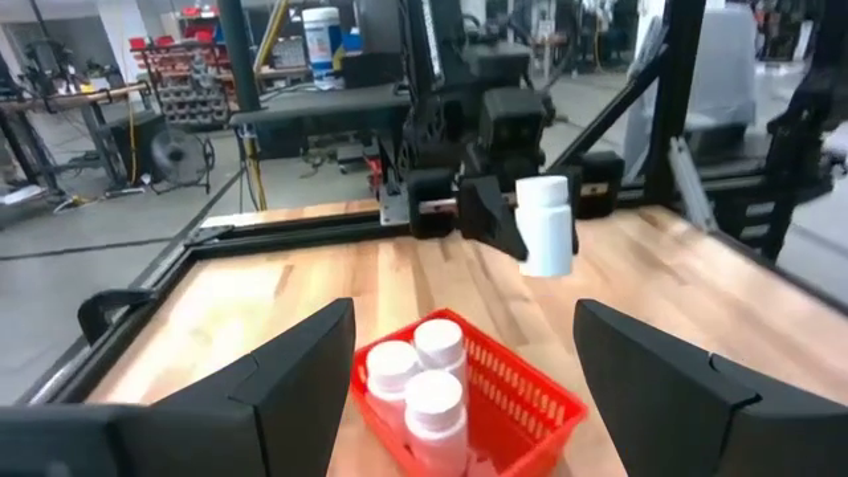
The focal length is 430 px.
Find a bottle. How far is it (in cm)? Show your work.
Position in the image: (433, 416)
Edges: (406, 424), (467, 422)
Apparent size = sqrt((467 - 406)**2 + (424 - 422)**2) = 61 px
True size ~ 3.9 cm
Distance = focal length * true size / apparent size = 430 * 3.9 / 61 = 27.5 cm
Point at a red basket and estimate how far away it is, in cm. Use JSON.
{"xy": [525, 412], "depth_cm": 31.4}
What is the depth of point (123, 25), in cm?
383.0
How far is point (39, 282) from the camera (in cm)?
242.9
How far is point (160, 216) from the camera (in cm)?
319.6
